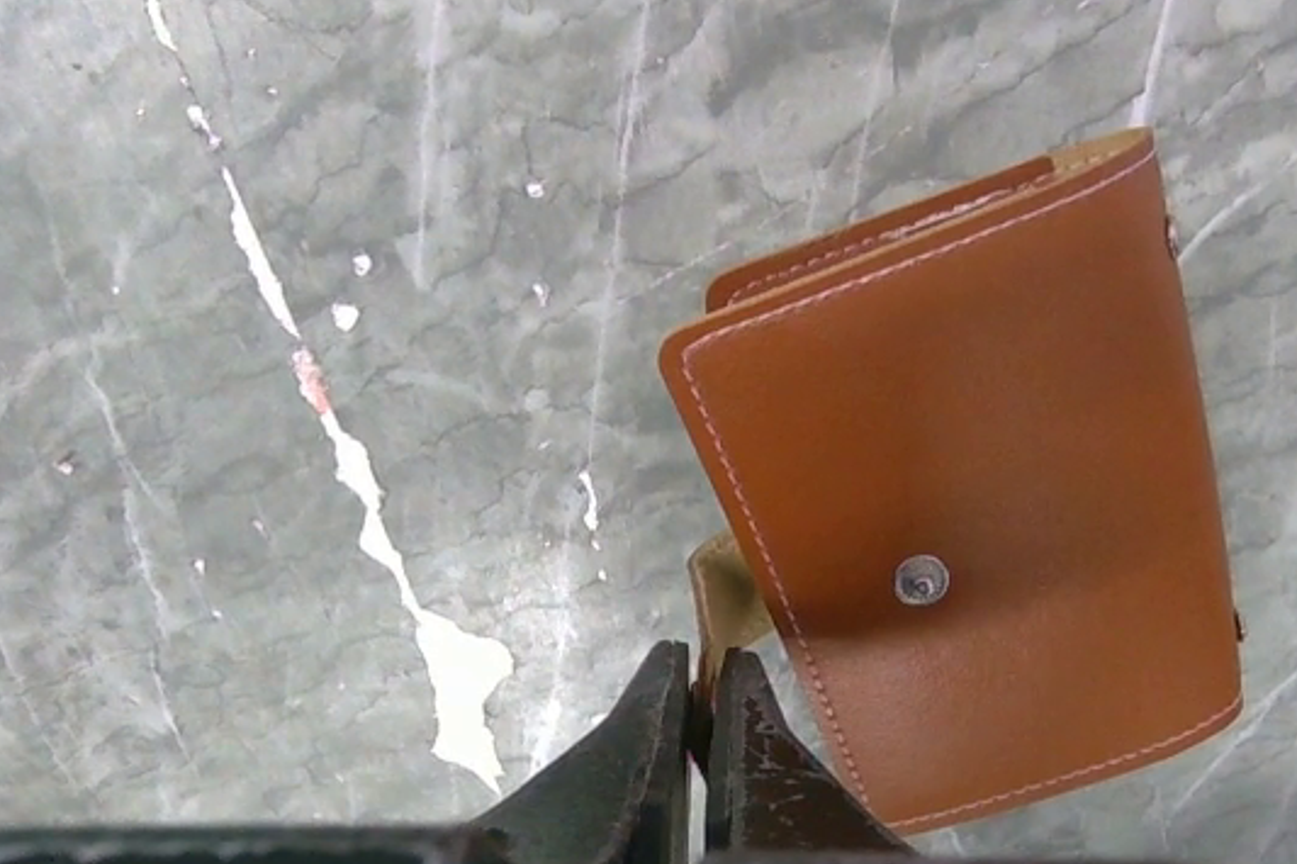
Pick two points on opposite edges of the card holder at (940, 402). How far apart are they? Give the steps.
Real span ≈ 10.5 cm
Edges: (892, 213), (1006, 805)
Span in the image = √((1006 − 892)² + (805 − 213)²) = 603 px
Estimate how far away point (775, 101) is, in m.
0.14
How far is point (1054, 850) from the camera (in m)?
0.20
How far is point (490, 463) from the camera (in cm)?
15.9
